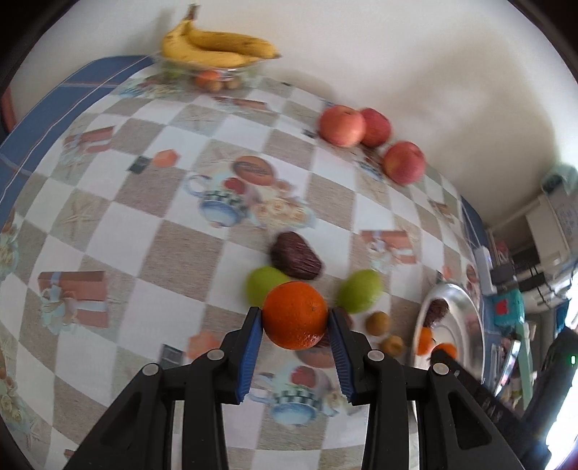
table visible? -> Yes.
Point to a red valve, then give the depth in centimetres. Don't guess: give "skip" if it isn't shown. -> skip
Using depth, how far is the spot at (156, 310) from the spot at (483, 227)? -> 80.2 cm.
